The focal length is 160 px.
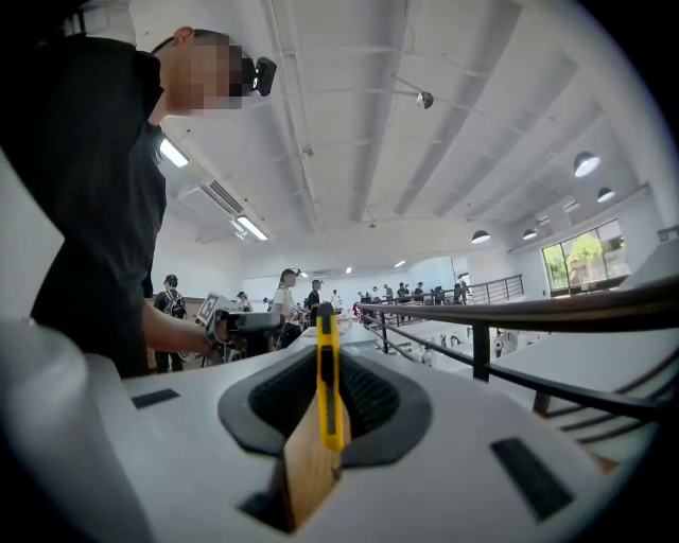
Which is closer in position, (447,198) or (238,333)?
(238,333)

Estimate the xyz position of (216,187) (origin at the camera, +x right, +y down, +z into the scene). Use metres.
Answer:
(-1.641, -1.193, 1.851)

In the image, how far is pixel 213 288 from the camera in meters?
3.58

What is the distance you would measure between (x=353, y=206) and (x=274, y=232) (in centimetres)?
245.8

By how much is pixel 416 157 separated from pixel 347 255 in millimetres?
3025

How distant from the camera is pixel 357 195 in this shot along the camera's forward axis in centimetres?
372.8

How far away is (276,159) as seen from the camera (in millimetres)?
2313

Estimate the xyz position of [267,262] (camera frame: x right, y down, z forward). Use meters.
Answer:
(-1.994, -0.248, 4.805)

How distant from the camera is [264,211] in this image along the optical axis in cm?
358.6

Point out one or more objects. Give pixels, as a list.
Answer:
- yellow knife (329, 381)

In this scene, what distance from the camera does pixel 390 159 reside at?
274.9 cm

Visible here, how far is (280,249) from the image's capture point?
15.792 feet

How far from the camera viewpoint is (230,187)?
2.61m

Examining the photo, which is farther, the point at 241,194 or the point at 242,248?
the point at 242,248

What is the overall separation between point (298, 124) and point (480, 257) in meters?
6.24

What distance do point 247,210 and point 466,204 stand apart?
234.64 inches

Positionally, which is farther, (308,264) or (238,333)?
(308,264)

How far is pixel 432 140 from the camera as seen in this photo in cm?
226.7
